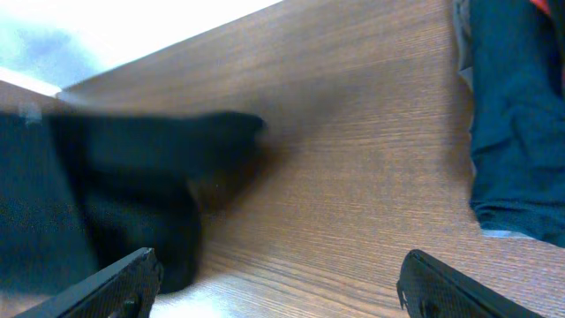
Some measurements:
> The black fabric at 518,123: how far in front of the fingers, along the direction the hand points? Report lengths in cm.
12.9 cm.
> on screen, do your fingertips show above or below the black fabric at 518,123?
Below.
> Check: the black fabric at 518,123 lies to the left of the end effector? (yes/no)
No.
